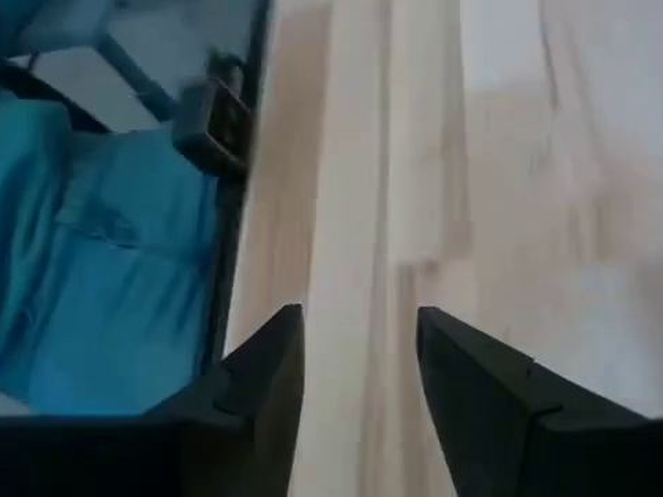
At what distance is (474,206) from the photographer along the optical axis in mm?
229

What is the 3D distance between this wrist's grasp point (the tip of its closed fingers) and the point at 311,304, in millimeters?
137

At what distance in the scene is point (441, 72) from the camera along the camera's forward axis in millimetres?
266

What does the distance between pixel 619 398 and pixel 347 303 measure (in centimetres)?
12.5

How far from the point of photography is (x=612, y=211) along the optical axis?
204 mm

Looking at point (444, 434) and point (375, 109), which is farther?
point (375, 109)

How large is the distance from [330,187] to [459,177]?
7.4 cm

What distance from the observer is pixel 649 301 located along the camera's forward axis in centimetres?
18.6

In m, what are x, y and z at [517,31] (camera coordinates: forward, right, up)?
(0.256, 0.106, 0.124)

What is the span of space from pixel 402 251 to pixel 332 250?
40 millimetres

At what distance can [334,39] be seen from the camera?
1.013ft

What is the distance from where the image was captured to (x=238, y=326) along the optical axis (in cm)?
25.6

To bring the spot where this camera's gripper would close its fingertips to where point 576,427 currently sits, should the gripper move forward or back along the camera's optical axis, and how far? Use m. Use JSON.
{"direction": "back", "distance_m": 0.054}

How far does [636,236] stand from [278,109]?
0.22 metres

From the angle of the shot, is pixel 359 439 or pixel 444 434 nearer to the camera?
pixel 444 434

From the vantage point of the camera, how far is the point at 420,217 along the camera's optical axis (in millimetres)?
238

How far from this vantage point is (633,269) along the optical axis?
0.632ft

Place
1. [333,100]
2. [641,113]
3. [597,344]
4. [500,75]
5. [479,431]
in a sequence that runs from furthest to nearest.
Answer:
[333,100] > [500,75] > [641,113] > [597,344] > [479,431]

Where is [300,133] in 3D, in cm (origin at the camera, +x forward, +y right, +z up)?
(29.0, -2.0, 7.5)

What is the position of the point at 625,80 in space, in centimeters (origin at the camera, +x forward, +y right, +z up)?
(22.3, 14.5, 8.3)

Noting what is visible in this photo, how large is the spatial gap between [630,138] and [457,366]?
7.51 inches

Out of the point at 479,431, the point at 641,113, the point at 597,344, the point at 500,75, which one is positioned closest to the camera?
the point at 479,431

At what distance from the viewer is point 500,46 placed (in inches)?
10.12

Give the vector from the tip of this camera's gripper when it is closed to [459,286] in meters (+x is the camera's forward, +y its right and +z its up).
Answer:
(0.108, 0.053, 0.001)

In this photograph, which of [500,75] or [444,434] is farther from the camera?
[500,75]

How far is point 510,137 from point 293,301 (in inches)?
5.70

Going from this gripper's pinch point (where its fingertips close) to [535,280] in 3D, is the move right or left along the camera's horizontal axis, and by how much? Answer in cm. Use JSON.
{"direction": "right", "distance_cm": 8.4}
